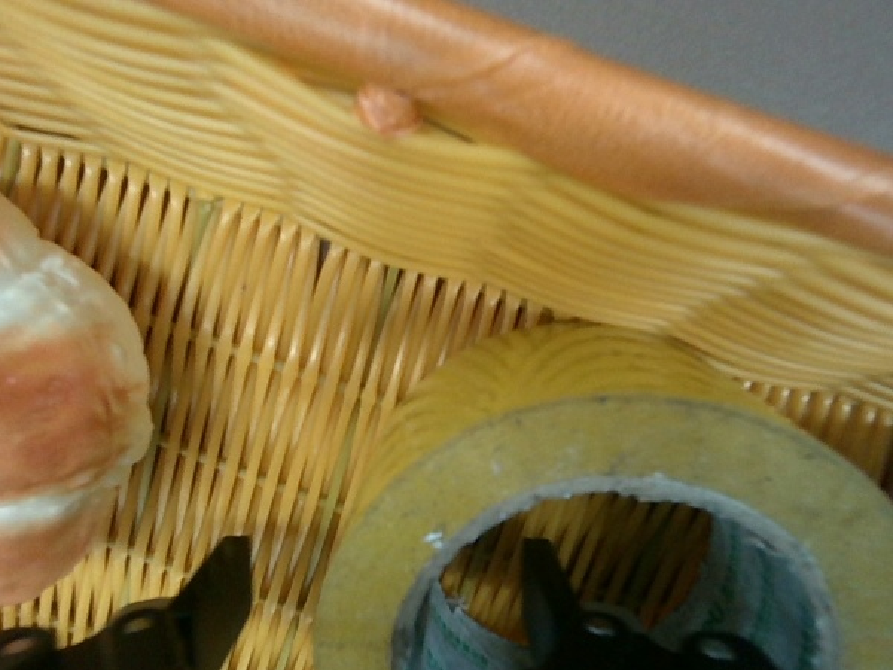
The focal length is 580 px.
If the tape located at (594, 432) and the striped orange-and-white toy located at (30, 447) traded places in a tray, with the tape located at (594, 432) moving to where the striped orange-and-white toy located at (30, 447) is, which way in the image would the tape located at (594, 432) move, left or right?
left

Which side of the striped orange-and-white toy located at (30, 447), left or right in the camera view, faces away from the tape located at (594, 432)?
left

